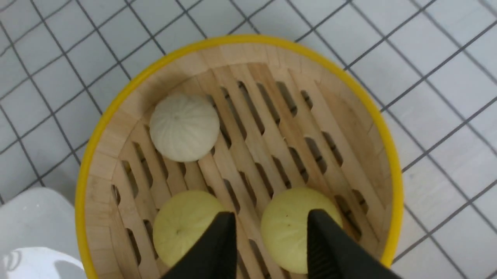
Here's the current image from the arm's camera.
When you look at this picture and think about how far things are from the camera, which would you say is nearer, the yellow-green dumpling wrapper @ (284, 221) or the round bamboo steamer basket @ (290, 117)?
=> the yellow-green dumpling wrapper
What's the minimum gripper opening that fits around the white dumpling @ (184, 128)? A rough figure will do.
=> about 2 inches
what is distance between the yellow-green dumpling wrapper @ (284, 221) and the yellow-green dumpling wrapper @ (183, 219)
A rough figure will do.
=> about 3 inches
